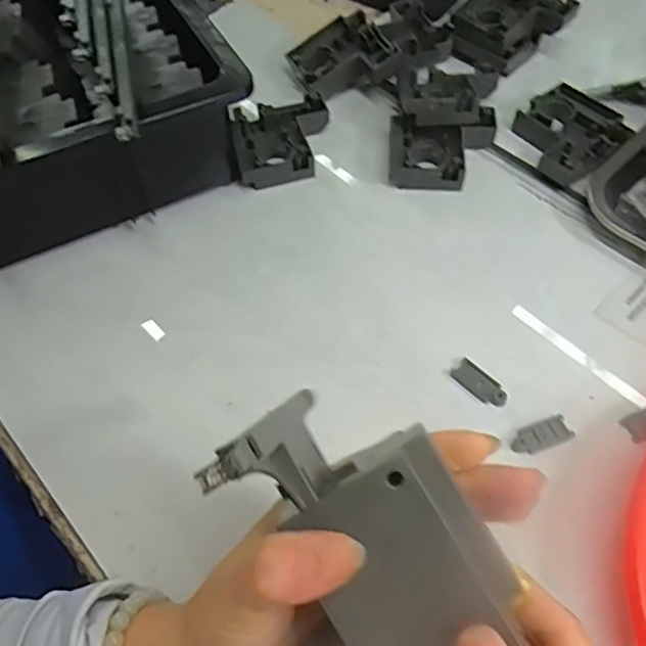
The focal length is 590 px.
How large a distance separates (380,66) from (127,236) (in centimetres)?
24.3

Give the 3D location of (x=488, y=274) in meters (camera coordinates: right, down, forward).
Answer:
(0.114, -0.033, 0.405)

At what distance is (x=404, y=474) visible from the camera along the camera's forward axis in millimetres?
184

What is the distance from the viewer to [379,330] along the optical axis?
0.382 meters

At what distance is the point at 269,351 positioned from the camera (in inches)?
14.98

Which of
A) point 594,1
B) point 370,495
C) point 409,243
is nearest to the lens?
point 370,495

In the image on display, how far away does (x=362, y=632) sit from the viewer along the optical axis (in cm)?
18.7

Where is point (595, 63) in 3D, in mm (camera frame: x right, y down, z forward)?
(245, -233, 530)

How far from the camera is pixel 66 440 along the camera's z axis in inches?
14.09

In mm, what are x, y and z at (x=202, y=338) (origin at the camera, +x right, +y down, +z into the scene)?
(-80, 10, 390)

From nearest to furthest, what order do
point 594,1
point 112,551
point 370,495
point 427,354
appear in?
point 370,495 < point 112,551 < point 427,354 < point 594,1

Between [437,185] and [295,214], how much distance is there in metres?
0.110

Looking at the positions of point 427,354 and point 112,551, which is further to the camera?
point 427,354

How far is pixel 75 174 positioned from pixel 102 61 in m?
0.072

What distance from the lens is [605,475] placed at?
1.055ft

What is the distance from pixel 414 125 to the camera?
1.528 feet

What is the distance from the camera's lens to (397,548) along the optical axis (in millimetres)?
186

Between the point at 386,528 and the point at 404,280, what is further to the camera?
the point at 404,280

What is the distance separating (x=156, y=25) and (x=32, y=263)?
196mm

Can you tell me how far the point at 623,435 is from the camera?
1.100 feet

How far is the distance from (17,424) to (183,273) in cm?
14.2

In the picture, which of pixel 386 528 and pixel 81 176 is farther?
pixel 81 176

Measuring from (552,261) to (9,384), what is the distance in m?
0.375
